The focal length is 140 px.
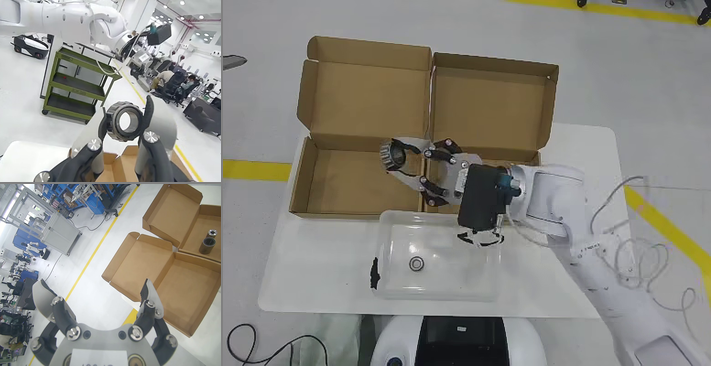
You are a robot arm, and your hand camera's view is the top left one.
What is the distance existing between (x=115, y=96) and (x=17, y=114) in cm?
170.0

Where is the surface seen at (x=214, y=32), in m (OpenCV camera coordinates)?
(4.811, -2.766, 6.211)

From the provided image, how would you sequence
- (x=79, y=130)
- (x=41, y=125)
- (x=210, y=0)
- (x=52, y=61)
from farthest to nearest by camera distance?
(x=210, y=0), (x=52, y=61), (x=79, y=130), (x=41, y=125)

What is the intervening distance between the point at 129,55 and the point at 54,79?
1258 millimetres

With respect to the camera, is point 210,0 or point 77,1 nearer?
point 77,1

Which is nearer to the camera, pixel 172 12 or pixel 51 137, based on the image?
pixel 51 137

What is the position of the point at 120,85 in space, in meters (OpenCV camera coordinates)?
(0.228, -0.133, 3.562)

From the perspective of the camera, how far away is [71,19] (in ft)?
1.357

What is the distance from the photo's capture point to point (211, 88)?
3559 mm

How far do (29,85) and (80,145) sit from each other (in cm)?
227.1

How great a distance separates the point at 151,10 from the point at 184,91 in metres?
2.932

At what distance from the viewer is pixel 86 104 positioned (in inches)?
74.91

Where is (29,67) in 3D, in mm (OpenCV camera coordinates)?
(-1456, -408, 2545)

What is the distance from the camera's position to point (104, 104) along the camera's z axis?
91.44 inches

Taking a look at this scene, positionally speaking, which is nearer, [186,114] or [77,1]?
[77,1]

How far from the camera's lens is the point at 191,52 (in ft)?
21.468

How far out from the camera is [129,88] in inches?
143.58

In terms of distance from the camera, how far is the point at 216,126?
2.789 metres

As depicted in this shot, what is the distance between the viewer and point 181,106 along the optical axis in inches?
159.63

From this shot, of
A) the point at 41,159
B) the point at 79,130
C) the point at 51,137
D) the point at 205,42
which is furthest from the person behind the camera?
the point at 205,42

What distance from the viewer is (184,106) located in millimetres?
4151

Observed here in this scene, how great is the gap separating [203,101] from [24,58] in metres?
3.976

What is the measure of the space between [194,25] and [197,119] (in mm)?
5742
